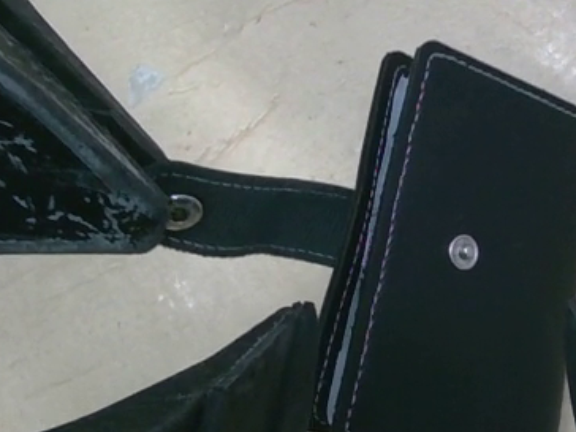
From the viewpoint of this photo, the black card holder at (x=472, y=257) is 0.18 m away.
From where the picture was taken, the spot at pixel (x=29, y=113) is about 0.12 m away.
The spot at pixel (x=83, y=154) appears at a camera distance of 0.13 m.
Seen from the camera, the spot at pixel (x=253, y=369) lies at a depth of 0.11 m.
The spot at pixel (x=318, y=296) appears at a camera distance of 0.24 m.
From the lens, the spot at pixel (x=416, y=11) is about 0.25 m away.
Comparing how far the spot at pixel (x=149, y=234) and the spot at pixel (x=252, y=322) are from the camera, the nearer is the spot at pixel (x=149, y=234).
